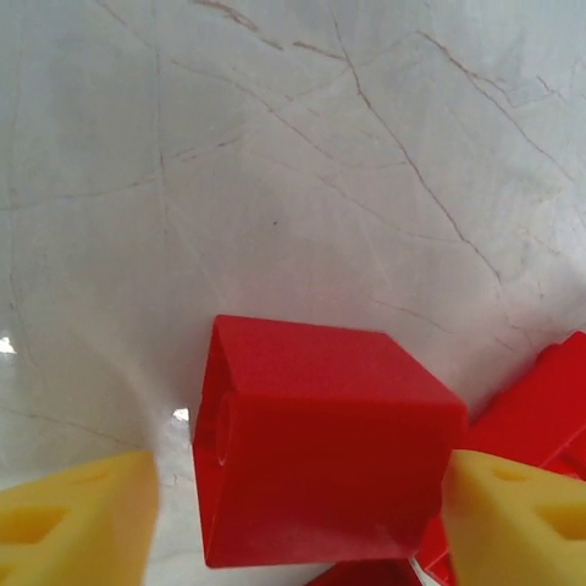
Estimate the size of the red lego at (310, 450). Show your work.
True size ~ 4.7 cm
Edge pixels: (195, 438), (446, 465)
Size in the image = sqrt((446 - 195)**2 + (465 - 438)**2) = 252 px
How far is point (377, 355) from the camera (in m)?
0.092
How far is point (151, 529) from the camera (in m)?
0.090
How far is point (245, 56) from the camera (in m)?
0.082
